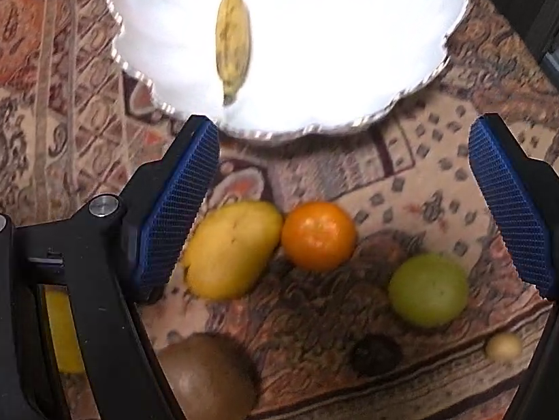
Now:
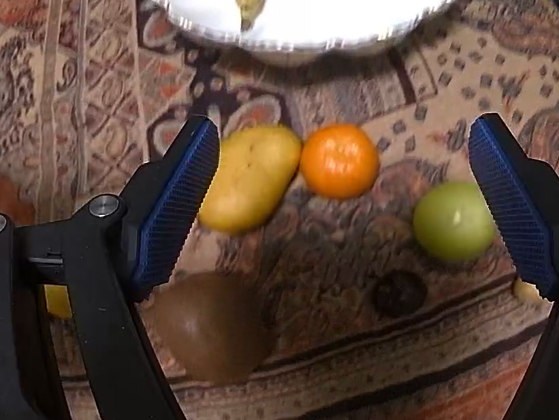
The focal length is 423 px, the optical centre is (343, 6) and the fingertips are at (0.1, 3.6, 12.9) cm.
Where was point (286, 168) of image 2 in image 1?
[267, 242]
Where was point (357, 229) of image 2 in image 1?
[337, 296]
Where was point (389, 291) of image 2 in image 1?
[366, 353]
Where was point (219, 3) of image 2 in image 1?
[202, 76]
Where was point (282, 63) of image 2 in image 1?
[263, 143]
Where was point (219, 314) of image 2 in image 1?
[209, 373]
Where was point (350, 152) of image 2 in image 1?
[328, 229]
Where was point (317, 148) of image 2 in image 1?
[297, 224]
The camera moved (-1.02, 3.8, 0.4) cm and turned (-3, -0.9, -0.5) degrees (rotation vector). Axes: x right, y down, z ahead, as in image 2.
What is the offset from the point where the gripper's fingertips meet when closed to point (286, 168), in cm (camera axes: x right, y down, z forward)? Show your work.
In image 1: (267, 242)
Lens distortion: too large to triangulate
Depth by eye ~ 22.7 cm
Right of the camera ~ -3.3 cm
Down from the camera ~ 9.2 cm
Offset = (right, down, depth) - fingertips = (-3.3, 9.2, 22.7) - (0.1, 3.6, 12.9) = (-3.4, 5.6, 9.8) cm
Between the fingers? no
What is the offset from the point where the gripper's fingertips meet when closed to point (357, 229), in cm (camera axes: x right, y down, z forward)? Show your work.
In image 1: (337, 296)
Lens distortion: too large to triangulate
Depth by eye ~ 22.5 cm
Right of the camera ~ 0.8 cm
Down from the camera ~ 13.2 cm
Offset = (right, down, depth) - fingertips = (0.8, 13.2, 22.5) - (0.1, 3.6, 12.9) = (0.7, 9.6, 9.6) cm
Between the fingers? no
